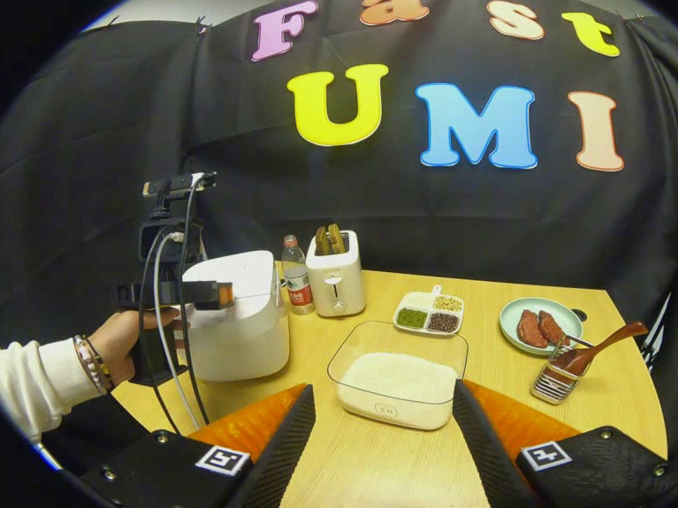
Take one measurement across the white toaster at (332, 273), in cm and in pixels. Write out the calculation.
Actual size ~ 11.8 cm
Opposite edges: (308, 276), (361, 270)
Size in the image = sqrt((361 - 308)**2 + (276 - 270)**2) = 53 px
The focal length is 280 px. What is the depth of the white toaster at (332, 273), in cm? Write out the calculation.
Distance = focal length * actual size / size in the image = 280 * 11.8 / 53 = 62.3 cm
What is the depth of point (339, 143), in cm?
77.2
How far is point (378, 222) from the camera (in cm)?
88.3
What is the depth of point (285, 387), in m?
0.468
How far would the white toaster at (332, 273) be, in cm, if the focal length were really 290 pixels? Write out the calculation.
Distance = focal length * actual size / size in the image = 290 * 11.8 / 53 = 64.6 cm
